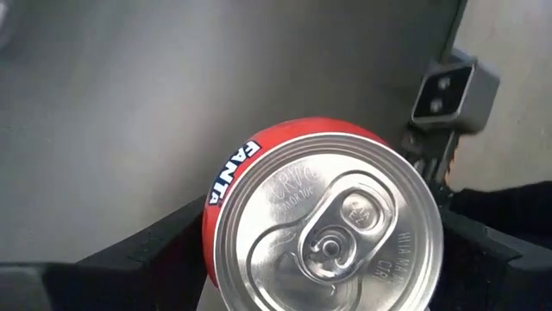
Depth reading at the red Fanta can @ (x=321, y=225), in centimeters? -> About 6.9 cm.
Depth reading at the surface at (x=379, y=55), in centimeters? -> About 22.6 cm.
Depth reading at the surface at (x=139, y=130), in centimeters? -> About 18.6 cm.
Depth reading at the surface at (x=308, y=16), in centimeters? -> About 21.3 cm.
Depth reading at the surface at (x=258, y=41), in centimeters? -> About 20.4 cm.
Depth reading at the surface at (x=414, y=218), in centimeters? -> About 6.8 cm.
